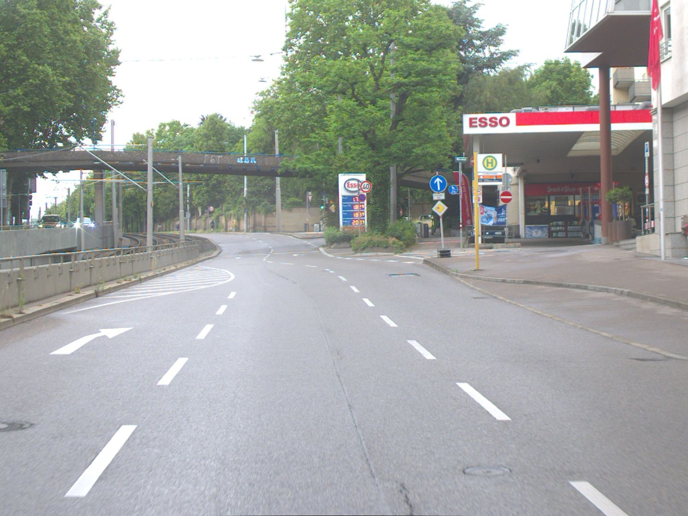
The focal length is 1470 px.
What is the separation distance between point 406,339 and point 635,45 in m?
30.8

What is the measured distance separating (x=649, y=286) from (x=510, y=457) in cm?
2287

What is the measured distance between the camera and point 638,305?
93.9ft

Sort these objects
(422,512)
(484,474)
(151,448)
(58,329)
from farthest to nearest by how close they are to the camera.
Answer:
(58,329) → (151,448) → (484,474) → (422,512)

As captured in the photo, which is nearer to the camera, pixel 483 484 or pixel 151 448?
pixel 483 484

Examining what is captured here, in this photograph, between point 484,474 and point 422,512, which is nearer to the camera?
point 422,512

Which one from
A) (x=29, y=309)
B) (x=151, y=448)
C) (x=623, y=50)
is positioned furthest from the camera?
(x=623, y=50)

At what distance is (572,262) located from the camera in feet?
138

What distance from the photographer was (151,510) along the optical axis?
815cm

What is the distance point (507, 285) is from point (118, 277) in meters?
10.4

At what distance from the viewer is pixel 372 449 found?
1037 cm

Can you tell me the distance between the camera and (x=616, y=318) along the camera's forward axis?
1005 inches

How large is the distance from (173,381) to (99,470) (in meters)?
5.58

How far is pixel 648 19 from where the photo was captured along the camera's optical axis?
146ft

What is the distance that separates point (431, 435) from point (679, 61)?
109ft

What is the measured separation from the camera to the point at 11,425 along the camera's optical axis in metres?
11.4

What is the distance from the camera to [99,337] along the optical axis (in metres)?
20.6

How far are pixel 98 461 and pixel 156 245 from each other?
4026 cm

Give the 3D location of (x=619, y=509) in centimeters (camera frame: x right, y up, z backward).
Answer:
(154, -139, -823)

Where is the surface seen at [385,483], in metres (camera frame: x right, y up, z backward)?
(0.26, -1.38, -9.06)

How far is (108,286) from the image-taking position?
3314 cm

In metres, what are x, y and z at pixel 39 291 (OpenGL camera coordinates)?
(-5.67, -0.62, -27.38)
